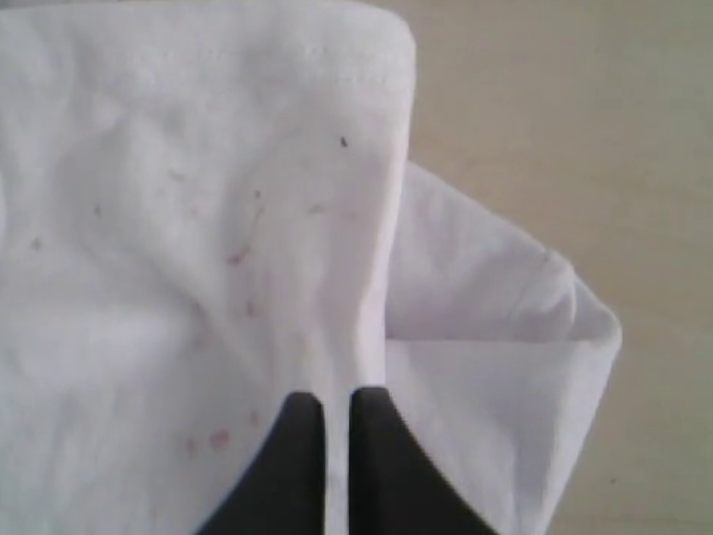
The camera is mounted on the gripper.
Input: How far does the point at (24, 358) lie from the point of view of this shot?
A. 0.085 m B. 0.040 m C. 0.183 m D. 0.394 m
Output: C.
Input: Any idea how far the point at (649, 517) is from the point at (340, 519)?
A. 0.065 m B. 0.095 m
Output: B.
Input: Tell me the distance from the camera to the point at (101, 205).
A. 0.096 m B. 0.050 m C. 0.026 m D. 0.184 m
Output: D.
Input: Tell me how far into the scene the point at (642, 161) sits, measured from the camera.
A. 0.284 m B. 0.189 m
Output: B.
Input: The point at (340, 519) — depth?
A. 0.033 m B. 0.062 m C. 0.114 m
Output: C.
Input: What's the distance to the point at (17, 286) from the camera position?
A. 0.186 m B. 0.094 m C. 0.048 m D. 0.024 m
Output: A.
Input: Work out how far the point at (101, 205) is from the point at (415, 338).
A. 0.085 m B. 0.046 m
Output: A.
